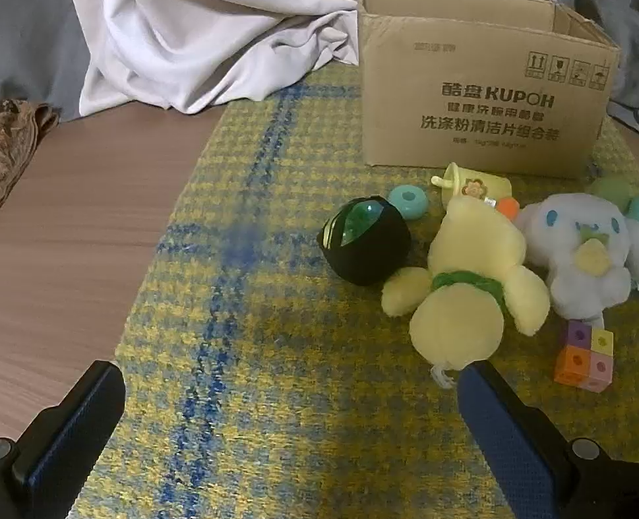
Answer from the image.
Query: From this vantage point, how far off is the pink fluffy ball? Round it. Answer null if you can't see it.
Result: null
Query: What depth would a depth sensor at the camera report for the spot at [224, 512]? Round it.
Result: roughly 0.20m
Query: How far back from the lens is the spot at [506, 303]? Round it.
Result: roughly 0.23m
